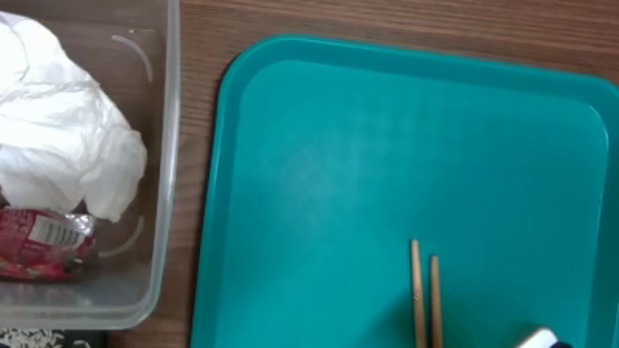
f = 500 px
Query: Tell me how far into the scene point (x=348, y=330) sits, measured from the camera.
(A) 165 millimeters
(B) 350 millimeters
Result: B
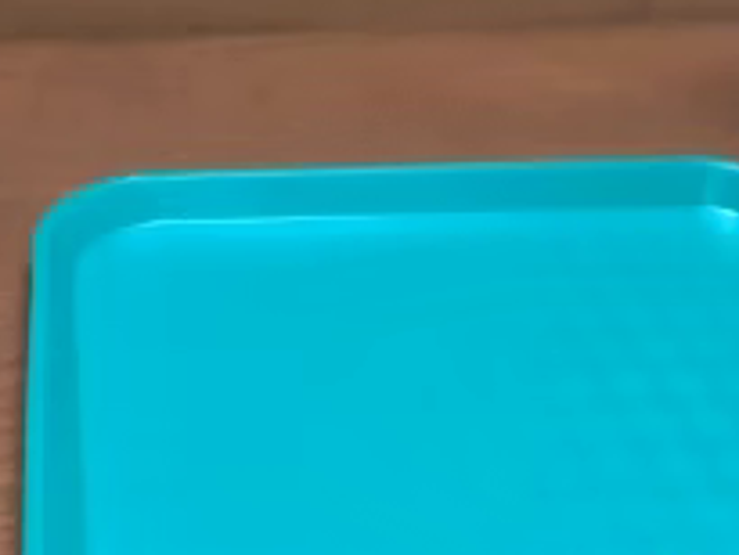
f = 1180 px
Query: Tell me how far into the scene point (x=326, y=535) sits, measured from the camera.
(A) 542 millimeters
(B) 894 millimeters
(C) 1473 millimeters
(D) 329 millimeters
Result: D
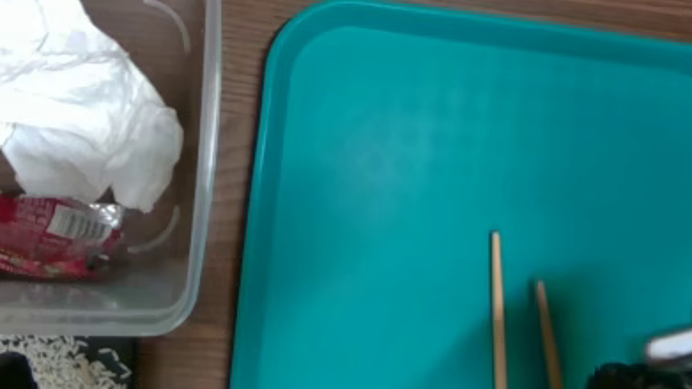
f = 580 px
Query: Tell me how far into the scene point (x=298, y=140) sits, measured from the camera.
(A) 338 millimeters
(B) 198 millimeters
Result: A
